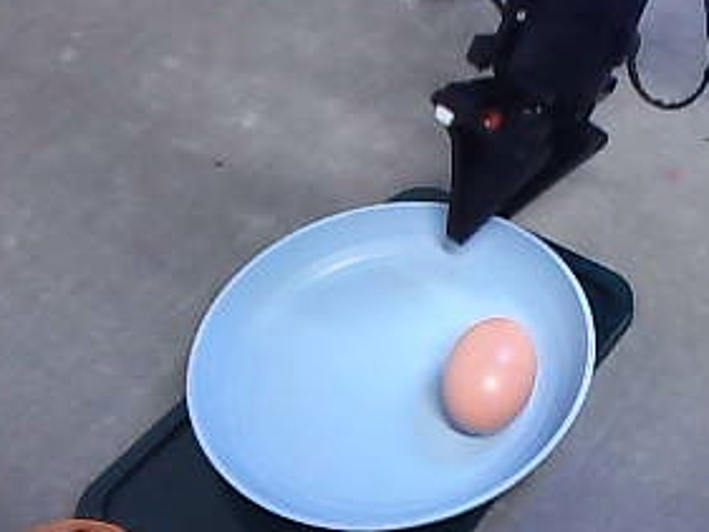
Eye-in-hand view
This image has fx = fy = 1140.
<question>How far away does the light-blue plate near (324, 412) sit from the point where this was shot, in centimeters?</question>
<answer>59.1 centimeters</answer>
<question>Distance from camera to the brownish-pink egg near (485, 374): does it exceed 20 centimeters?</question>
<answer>Yep</answer>
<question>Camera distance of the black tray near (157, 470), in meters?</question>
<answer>0.589 meters</answer>
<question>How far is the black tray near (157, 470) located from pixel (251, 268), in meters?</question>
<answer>0.116 meters</answer>
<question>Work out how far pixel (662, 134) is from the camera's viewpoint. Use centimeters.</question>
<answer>69.4 centimeters</answer>
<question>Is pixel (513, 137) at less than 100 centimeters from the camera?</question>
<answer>Yep</answer>
